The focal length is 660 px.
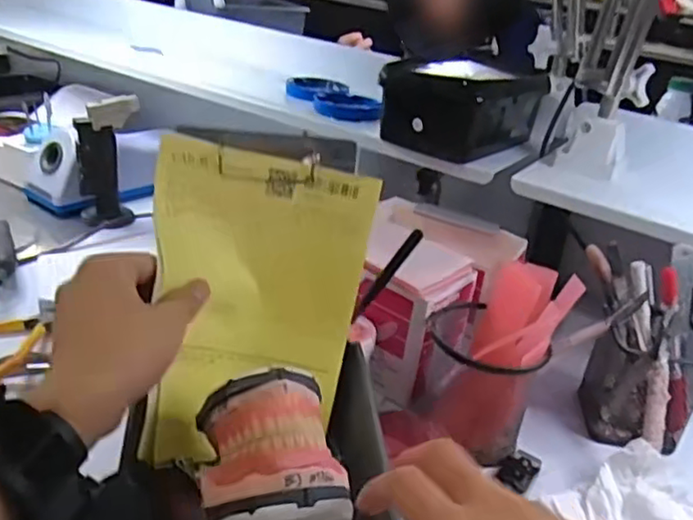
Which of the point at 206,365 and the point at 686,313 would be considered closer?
the point at 206,365

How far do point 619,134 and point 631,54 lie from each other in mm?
76

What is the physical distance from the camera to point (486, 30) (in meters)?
1.531

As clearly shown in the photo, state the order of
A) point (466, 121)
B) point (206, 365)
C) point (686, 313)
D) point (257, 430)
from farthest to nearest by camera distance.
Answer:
point (466, 121), point (686, 313), point (206, 365), point (257, 430)

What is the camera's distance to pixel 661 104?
1.202 meters

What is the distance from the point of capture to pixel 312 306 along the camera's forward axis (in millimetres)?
467

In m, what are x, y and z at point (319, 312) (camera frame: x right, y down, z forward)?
(-0.020, 0.038, 0.467)

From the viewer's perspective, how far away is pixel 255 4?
1207 millimetres

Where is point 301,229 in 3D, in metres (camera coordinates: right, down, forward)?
(-0.032, -0.022, 0.461)

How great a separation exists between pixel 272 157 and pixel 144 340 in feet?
0.535

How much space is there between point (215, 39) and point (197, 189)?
0.677 metres

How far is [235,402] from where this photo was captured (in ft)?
1.187

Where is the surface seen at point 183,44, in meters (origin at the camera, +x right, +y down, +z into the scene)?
(-0.257, -0.339, 1.036)

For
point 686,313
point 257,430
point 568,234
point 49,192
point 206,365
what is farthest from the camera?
point 49,192

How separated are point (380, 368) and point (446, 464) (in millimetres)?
271

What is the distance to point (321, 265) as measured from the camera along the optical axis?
0.465 m

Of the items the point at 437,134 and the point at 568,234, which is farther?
the point at 568,234

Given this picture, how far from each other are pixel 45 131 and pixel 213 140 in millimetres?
525

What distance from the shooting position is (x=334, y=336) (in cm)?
46.9

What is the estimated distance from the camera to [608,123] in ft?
2.125

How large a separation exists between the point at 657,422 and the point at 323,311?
260 mm

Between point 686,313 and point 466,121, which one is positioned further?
point 466,121

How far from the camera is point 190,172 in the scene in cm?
43.7
